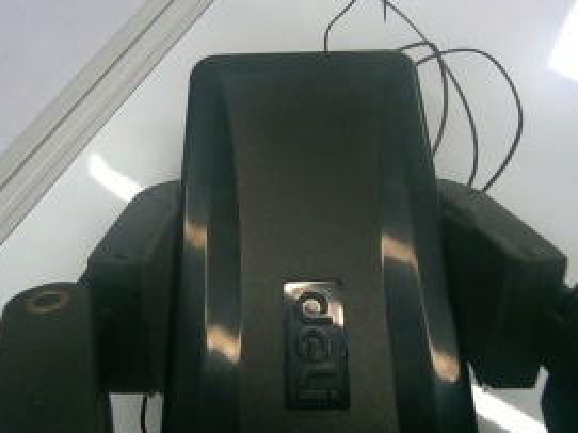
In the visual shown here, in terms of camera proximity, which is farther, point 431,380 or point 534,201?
point 534,201

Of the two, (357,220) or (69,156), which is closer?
(357,220)

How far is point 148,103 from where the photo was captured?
137mm

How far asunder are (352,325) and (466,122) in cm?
8.3

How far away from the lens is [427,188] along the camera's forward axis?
0.268ft

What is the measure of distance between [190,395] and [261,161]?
4.0 centimetres

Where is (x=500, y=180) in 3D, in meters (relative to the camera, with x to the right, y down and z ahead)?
(0.056, -0.010, 0.124)

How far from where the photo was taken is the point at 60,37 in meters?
0.156

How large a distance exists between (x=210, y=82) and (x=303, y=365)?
0.178 feet

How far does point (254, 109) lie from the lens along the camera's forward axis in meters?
0.085

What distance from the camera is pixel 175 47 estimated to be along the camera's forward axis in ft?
0.474

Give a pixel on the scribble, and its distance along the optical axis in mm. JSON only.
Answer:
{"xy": [466, 101], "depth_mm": 134}

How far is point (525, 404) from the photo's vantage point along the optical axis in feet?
0.300

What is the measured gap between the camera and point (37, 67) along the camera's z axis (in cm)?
15.0

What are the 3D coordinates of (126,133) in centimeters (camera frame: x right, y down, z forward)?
(-4.7, -2.4, 13.4)

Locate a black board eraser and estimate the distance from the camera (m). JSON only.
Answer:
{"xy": [308, 261], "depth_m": 0.076}

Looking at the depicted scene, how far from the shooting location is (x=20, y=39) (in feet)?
0.511

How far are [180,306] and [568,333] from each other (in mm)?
58
